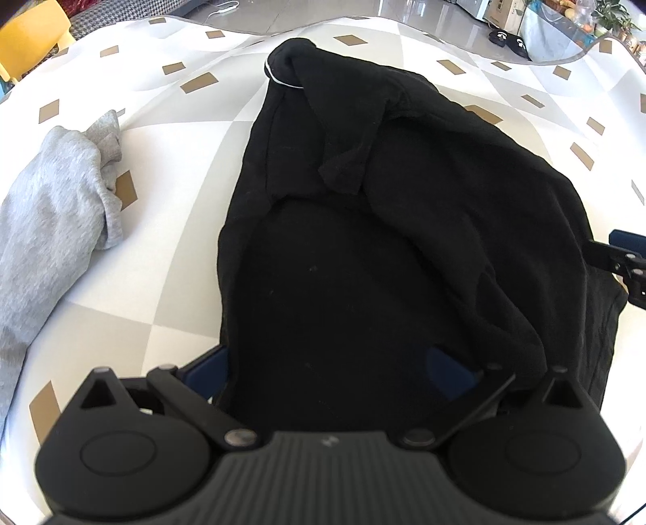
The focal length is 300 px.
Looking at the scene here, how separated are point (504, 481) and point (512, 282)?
13.6cm

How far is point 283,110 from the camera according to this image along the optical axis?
0.197m

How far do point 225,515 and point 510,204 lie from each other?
0.202 metres

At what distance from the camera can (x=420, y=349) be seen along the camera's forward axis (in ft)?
0.456

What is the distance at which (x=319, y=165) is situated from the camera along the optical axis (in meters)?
0.179

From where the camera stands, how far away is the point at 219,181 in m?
0.193

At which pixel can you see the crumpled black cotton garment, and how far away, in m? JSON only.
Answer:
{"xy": [363, 250], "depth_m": 0.162}

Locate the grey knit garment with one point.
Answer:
(53,201)

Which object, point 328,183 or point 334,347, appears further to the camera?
point 328,183

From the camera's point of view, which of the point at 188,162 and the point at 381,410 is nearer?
the point at 381,410

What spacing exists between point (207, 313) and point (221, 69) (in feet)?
0.991

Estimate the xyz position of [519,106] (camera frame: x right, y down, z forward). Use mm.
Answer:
(290, -262, 335)

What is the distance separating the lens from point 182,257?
0.555 feet

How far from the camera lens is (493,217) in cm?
16.3

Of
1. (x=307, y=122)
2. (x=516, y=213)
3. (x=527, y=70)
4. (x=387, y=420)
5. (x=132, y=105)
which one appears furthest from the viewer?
(x=527, y=70)

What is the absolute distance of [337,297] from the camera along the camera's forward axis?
0.491ft

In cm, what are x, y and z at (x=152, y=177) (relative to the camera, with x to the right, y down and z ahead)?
(-13.6, -7.7, 19.2)

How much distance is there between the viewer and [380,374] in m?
0.135

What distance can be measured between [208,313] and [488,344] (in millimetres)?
150
